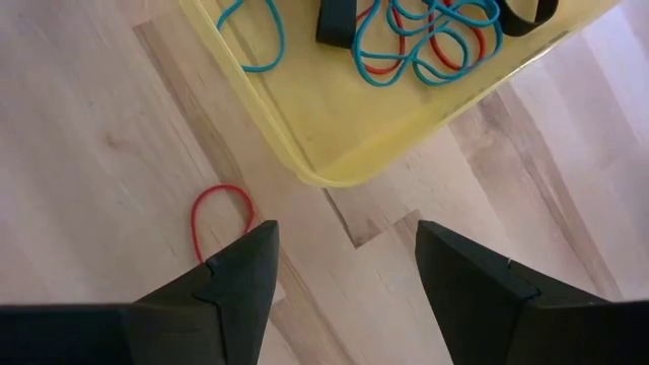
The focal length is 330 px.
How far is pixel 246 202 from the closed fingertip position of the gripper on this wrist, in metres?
0.079

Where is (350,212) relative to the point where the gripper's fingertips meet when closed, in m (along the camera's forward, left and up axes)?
(0.073, -0.004, 0.002)

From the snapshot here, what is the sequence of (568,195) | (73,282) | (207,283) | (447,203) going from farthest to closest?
(568,195)
(447,203)
(73,282)
(207,283)

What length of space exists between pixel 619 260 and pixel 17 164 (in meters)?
0.355

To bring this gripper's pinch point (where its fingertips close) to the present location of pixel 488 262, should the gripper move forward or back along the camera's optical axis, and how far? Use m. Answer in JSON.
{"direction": "back", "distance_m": 0.034}

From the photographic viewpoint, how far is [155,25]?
16.5 centimetres

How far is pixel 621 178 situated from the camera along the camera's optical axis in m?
0.230

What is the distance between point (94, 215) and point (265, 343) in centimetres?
10.2

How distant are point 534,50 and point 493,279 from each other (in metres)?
0.212

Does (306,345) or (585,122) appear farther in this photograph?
(585,122)

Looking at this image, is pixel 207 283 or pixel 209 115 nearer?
pixel 207 283

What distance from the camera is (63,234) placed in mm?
149

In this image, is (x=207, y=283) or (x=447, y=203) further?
(x=447, y=203)

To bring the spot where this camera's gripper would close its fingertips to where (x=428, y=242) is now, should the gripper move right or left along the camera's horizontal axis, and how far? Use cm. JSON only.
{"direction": "right", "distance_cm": 2.0}

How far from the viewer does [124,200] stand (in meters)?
0.156

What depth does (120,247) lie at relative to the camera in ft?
0.506

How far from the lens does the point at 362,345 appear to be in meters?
0.178

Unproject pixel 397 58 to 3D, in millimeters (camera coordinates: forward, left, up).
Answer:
(192, -43, 72)

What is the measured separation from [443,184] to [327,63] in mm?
98

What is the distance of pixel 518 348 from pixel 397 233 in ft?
0.417

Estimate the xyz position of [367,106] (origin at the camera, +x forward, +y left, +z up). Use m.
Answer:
(0.187, -0.025, 0.043)

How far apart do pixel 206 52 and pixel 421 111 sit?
123mm

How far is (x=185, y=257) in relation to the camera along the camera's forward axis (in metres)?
0.161

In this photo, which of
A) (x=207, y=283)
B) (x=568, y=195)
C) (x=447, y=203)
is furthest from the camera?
(x=568, y=195)

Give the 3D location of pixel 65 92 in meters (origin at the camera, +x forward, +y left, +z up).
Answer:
(0.154, 0.122, 0.042)

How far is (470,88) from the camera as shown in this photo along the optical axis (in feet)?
0.669

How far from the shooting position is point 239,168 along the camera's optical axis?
0.170 meters
